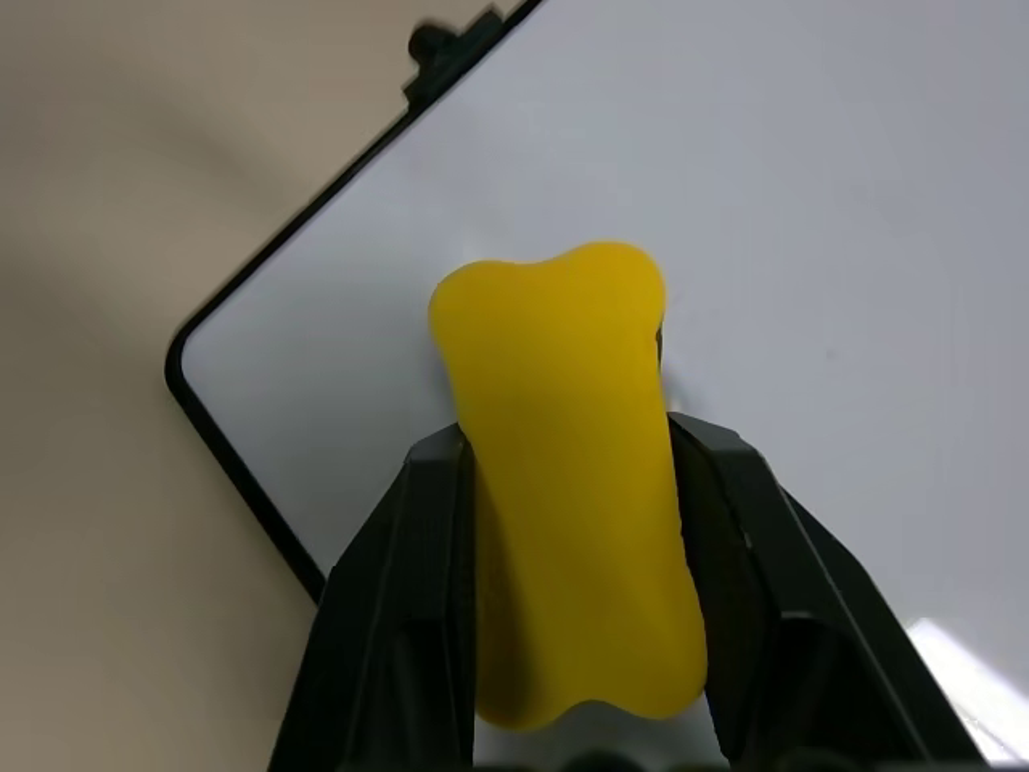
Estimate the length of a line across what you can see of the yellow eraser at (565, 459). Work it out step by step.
Physical size ≈ 6.1 cm
Endpoints: (542, 261), (593, 699)
Size in the image = √((593 - 542)² + (699 - 261)²) = 441 px
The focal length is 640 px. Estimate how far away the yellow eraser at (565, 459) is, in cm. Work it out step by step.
Distance from the camera = focal length × physical size / size in the image = 640 × 6.1 / 441 = 8.9 cm
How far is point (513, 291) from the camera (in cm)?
9.4
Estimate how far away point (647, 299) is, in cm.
9.3
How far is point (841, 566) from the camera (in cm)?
6.5
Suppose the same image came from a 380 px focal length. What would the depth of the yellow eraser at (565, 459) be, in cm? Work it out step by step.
Distance from the camera = focal length × physical size / size in the image = 380 × 6.1 / 441 = 5.3 cm
